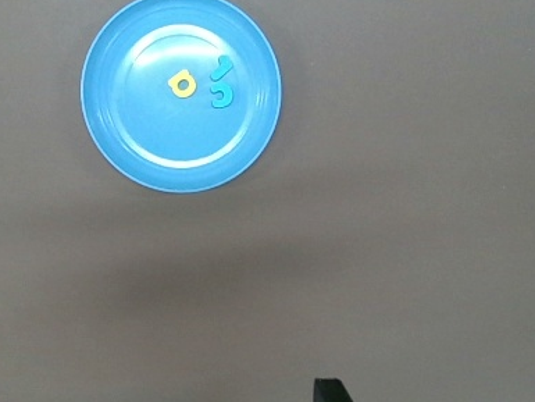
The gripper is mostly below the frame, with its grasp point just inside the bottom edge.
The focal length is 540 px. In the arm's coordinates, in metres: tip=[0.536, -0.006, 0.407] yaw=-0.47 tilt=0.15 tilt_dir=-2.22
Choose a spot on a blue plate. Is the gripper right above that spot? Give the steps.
Blue plate: pixel (181, 84)
Where the gripper would land: (190, 157)
Offset right in the picture ≈ -0.009 m
Offset up in the picture ≈ 0.074 m
Picture right, in the arm's axes = (cos(yaw), sin(yaw)) = (cos(-0.47), sin(-0.47)) = (0.892, -0.453)
Picture up, in the arm's axes = (-sin(yaw), cos(yaw)) = (0.453, 0.892)
Move = offset right × picture right + offset up × picture up = -0.009 × (0.892, -0.453) + 0.074 × (0.453, 0.892) = (0.025, 0.070) m
Goal = tip + move = (0.536, -0.006) + (0.025, 0.070) = (0.561, 0.064) m
Distance to move = √(0.025² + 0.070²) = 0.074 m
Lined up (within 0.02 m)? 0.074 ≥ 0.02, so no
